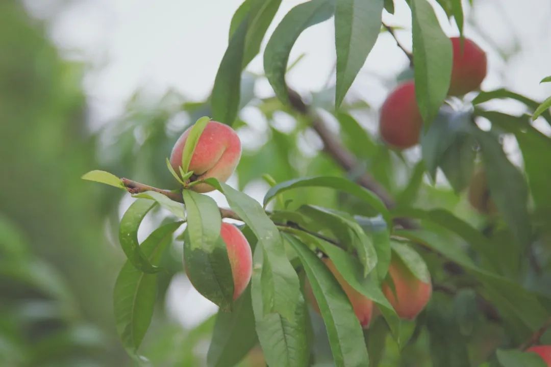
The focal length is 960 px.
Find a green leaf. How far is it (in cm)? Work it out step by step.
Pixel: (273, 253)
Opposite edges: (215, 179), (293, 316)
Size in the image = √((293 − 215)² + (316 − 179)²) = 158 px
Actual size ≈ 11.0 cm
Distance = focal length × actual size / size in the image = 960 × 11.0 / 158 = 66.8 cm
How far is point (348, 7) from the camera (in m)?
0.733
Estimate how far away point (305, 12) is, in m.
0.796
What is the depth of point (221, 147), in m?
0.749
